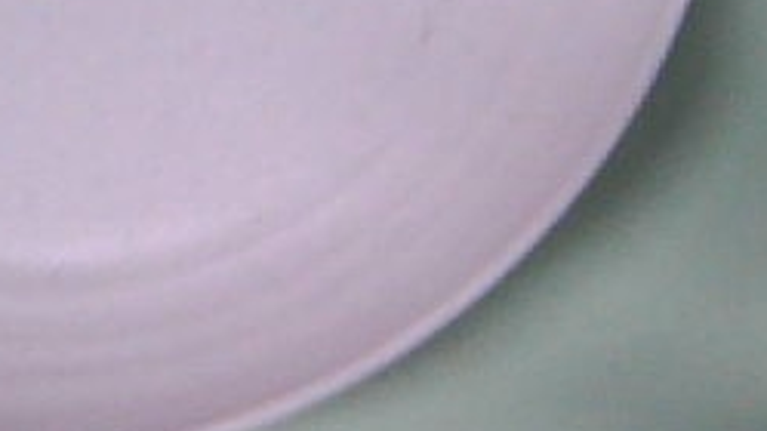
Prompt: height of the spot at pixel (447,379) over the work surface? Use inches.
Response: 0.0 inches.

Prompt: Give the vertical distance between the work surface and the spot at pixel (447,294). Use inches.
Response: 1.1 inches.

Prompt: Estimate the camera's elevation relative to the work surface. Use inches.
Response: 9.9 inches.

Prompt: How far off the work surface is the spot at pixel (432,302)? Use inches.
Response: 1.1 inches.

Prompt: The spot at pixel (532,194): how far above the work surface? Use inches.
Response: 1.0 inches.

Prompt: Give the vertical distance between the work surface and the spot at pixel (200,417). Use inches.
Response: 1.1 inches.

